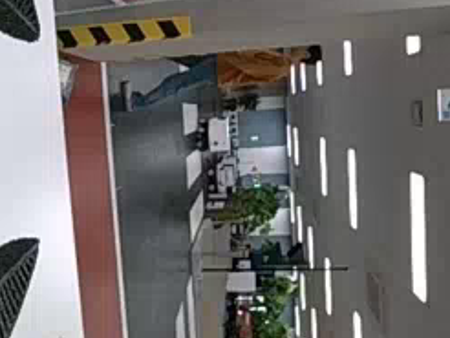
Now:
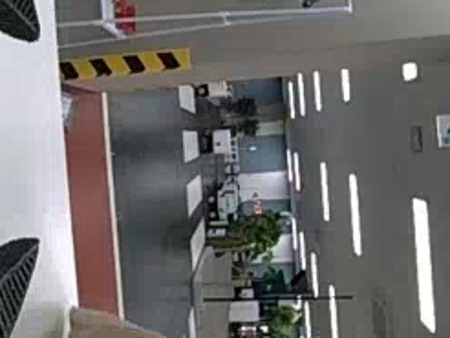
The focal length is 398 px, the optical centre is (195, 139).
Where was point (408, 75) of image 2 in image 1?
[411, 48]
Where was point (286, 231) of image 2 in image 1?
[284, 204]
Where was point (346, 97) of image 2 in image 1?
[348, 71]
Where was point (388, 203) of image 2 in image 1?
[386, 178]
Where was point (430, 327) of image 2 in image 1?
[422, 299]
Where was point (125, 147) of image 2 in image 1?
[125, 119]
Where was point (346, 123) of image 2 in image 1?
[347, 97]
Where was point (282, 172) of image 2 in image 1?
[281, 147]
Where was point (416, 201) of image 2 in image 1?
[413, 176]
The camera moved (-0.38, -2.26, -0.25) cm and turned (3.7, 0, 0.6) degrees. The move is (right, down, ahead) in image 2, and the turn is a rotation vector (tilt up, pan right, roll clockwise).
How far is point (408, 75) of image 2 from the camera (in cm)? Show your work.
In image 1: (411, 48)
Lens distortion: small
Corrected for the turn = (411, 48) rotated by (-3.7, 0, -0.6) degrees = (407, 72)
Parallax in y = 72 - 75 = -3 px, too small to triangulate
Depth ≈ 380.5 cm
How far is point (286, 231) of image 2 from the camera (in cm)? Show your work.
In image 1: (284, 204)
Lens distortion: small
Corrected for the turn = (284, 204) rotated by (-3.7, 0, -0.6) degrees = (286, 230)
Parallax in y = 230 - 231 = -1 px, too small to triangulate
Depth ≈ 902.1 cm
